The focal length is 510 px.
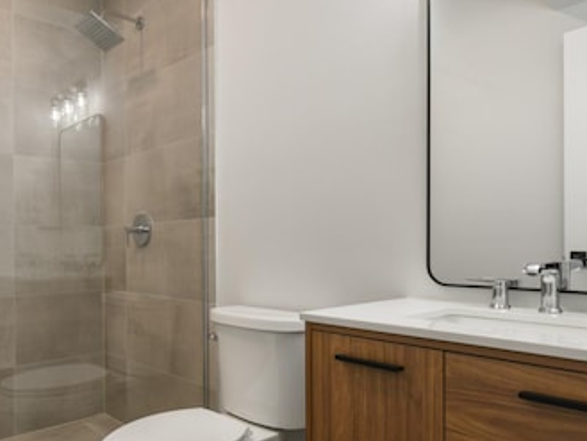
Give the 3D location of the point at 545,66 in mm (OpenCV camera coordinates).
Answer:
(606, -376, 1467)

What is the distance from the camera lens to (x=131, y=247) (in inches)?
86.9

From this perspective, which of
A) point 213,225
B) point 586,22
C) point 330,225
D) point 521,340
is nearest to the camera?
point 521,340

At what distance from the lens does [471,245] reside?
1537mm

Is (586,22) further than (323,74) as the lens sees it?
No

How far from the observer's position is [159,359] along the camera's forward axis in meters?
2.20

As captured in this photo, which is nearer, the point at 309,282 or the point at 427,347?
the point at 427,347

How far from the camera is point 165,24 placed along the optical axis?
233 cm

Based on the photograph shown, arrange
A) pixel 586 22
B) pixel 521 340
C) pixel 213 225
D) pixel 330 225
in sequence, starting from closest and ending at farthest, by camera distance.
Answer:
pixel 521 340 < pixel 586 22 < pixel 330 225 < pixel 213 225

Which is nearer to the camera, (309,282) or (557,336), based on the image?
(557,336)

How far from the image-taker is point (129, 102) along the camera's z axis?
7.43ft

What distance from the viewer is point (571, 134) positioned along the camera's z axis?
4.63 feet

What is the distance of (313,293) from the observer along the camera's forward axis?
1856mm

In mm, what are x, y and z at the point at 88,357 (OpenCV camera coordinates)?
(-921, 617, 2136)

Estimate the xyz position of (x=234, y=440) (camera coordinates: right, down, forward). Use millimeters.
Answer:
(-176, 645, 1458)

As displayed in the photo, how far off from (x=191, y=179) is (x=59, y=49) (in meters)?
0.79

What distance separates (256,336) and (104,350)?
0.91m

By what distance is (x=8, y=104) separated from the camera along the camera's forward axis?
6.73 feet

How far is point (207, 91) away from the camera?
2265 millimetres

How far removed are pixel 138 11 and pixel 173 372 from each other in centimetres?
164

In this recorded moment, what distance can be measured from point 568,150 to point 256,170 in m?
1.04

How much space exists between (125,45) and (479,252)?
67.0 inches

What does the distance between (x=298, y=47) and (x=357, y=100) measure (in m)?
0.35
